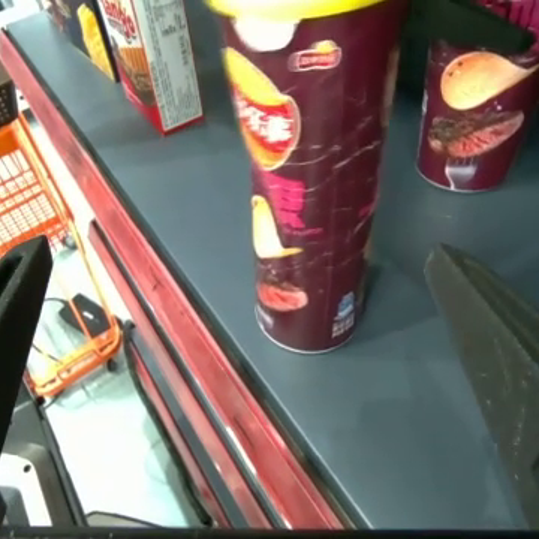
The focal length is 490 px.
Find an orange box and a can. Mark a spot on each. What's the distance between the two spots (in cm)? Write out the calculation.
Orange box: at (147, 29), depth ≈ 41.3 cm
Can: at (484, 84), depth ≈ 30.4 cm
Gap across the image ≈ 24.0 cm
Depth gap = 41.3 - 30.4 = 10.9 cm
Distance = sqrt(gap across the image^2 + depth gap^2) = sqrt(24.0^2 + 10.9^2) = 26.4 cm
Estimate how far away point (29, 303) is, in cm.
10.6
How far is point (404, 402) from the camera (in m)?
0.274
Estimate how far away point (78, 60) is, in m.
0.654
